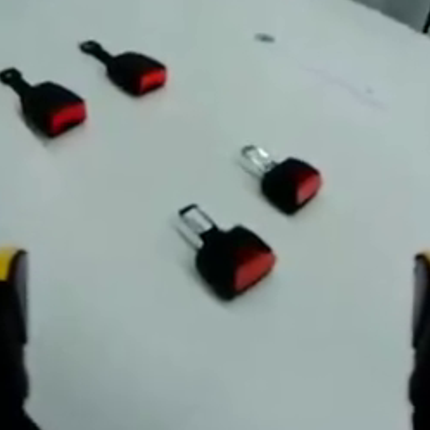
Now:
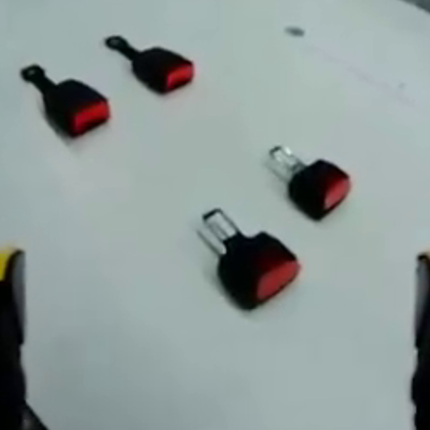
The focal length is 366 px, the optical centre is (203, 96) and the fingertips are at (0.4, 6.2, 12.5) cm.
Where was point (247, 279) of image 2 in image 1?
[225, 270]
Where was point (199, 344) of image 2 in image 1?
[180, 335]
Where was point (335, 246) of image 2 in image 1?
[310, 239]
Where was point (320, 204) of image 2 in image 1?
[292, 199]
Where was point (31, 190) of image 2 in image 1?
[11, 189]
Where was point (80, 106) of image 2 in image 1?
[57, 107]
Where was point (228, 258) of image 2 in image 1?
[205, 251]
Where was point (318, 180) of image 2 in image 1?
[289, 176]
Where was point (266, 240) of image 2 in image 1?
[242, 234]
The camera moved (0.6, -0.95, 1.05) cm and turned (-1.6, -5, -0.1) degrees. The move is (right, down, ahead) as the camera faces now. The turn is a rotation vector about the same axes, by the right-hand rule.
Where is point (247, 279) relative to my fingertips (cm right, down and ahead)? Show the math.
Match in image 1: (225, 270)
Lens distortion: too large to triangulate
Depth ≈ 22.9 cm
Right of the camera ≈ 3.0 cm
Down from the camera ≈ 12.6 cm
From the fingertips = (right, down, depth) - fingertips = (3.0, 12.6, 22.9) - (0.4, 6.2, 12.5) = (2.6, 6.4, 10.4) cm
Between the fingers? no
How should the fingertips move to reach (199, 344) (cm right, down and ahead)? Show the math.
Match in image 1: (180, 335)
Lens distortion: too large to triangulate
Depth ≈ 20.6 cm
Right of the camera ≈ -0.3 cm
Down from the camera ≈ 16.8 cm
From the fingertips = (right, down, depth) - fingertips = (-0.3, 16.8, 20.6) - (0.4, 6.2, 12.5) = (-0.7, 10.6, 8.1) cm
Between the fingers? no
